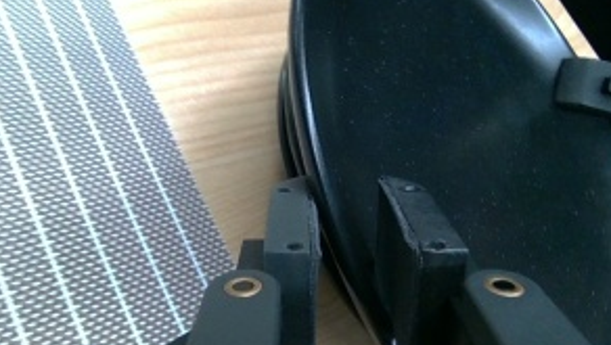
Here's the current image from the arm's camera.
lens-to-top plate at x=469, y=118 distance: 20.4 centimeters
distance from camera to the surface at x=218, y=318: 6.4 centimeters
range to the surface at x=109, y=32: 17.0 centimeters
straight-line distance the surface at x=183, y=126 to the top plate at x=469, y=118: 12.4 centimeters
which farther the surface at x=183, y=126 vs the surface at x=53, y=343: the surface at x=183, y=126
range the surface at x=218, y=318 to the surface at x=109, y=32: 14.3 centimeters
